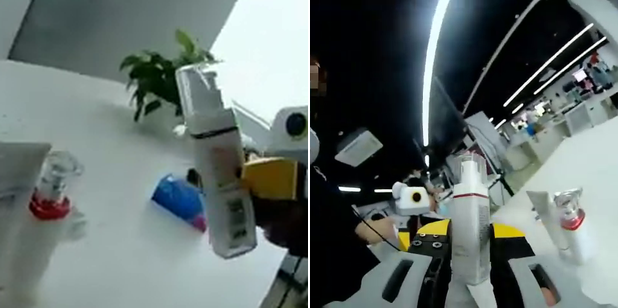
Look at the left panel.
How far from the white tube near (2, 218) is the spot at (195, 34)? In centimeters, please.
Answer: Just about 268.1 cm.
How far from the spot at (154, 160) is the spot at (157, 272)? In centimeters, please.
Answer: Just about 46.3 cm.
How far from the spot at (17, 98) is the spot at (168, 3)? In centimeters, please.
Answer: Just about 231.7 cm.
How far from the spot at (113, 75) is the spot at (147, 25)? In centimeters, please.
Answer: Just about 58.2 cm.
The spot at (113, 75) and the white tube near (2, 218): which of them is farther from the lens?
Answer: It's the spot at (113, 75).
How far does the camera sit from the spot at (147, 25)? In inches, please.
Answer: The spot at (147, 25) sits about 111.8 in away.
